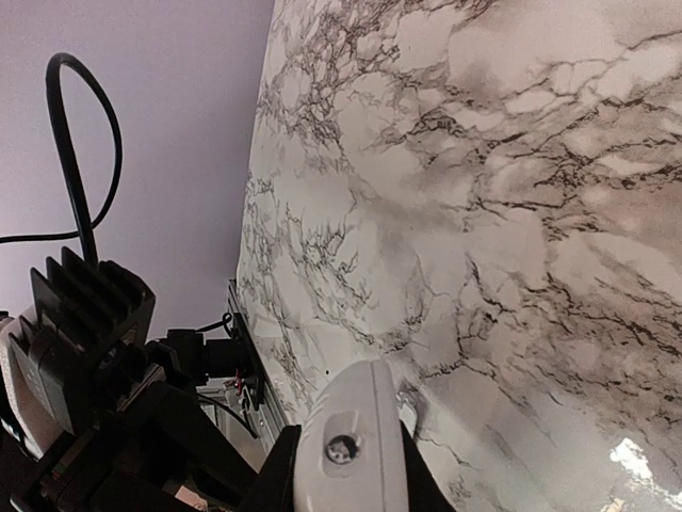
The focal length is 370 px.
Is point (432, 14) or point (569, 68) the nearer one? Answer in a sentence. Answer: Of point (432, 14) and point (569, 68), the camera is closer to point (569, 68).
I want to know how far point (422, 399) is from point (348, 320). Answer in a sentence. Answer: The Euclidean distance from point (422, 399) to point (348, 320) measures 92 mm.
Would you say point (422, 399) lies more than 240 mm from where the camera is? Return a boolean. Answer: False
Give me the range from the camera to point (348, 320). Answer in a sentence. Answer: Point (348, 320) has a depth from the camera of 258 mm.
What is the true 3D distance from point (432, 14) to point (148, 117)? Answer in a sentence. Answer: Point (432, 14) and point (148, 117) are 564 mm apart.
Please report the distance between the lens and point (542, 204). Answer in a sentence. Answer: Relative to the camera, point (542, 204) sits at a depth of 120 mm.
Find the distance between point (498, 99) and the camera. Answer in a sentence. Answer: Relative to the camera, point (498, 99) sits at a depth of 137 mm.
